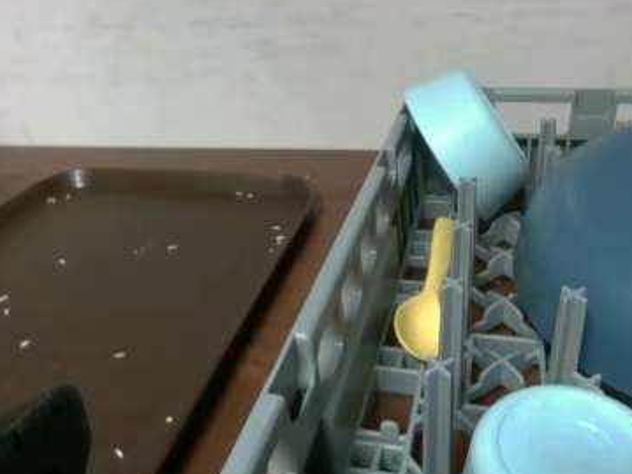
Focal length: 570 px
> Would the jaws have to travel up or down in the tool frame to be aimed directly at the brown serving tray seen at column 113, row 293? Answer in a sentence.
Move the gripper down.
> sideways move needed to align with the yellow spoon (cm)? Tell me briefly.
For the yellow spoon: 3.5 cm right.
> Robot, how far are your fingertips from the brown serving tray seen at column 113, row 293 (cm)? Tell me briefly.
Estimated at 37.6 cm.
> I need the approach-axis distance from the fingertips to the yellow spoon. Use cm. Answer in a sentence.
That'd be 21.0 cm.
